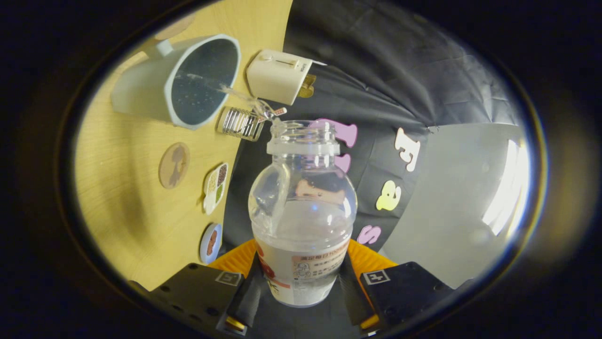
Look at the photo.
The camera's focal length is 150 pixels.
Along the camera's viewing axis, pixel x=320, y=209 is 3.0 inches out.
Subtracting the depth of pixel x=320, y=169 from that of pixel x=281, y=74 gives 8.7 inches.
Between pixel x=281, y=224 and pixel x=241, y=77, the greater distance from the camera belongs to pixel x=241, y=77.
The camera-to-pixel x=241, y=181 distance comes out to 28.5 inches.
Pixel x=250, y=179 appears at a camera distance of 28.8 inches.
